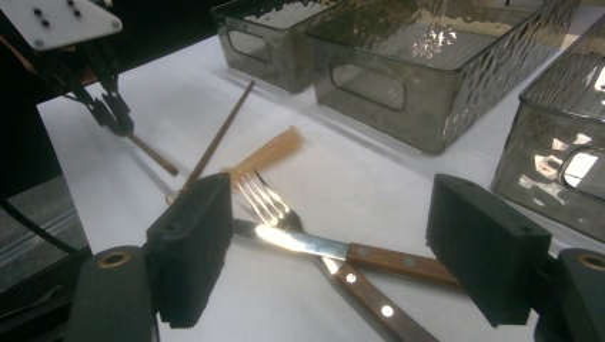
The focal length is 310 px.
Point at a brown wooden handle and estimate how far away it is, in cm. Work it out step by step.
Location: (400, 327)
Endpoints: (374, 319), (390, 300)
Size in pixels = sqrt((390 - 374)^2 + (319 - 300)^2) = 25 px
Actual size ≈ 1.3 cm
Depth = focal length * actual size / size in pixels = 310 * 1.3 / 25 = 16.1 cm
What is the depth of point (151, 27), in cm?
102.4
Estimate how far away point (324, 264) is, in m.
0.196
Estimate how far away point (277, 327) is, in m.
0.178
